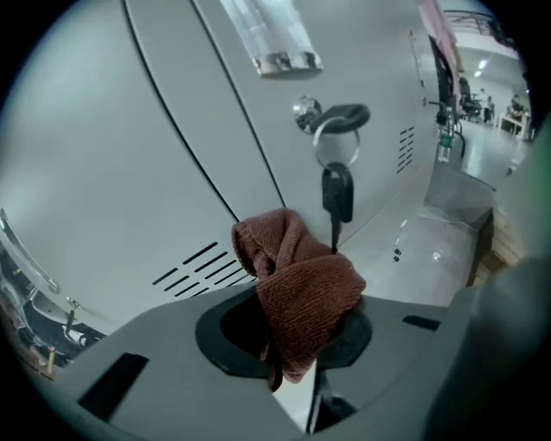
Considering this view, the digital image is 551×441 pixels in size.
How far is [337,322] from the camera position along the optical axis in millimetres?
53

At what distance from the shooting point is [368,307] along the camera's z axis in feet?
0.18

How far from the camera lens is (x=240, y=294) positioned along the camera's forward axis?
7.2 cm

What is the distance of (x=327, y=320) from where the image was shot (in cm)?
5.4

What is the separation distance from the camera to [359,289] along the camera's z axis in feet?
0.20

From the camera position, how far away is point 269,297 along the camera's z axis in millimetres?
67

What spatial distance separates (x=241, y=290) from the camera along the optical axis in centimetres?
7.6
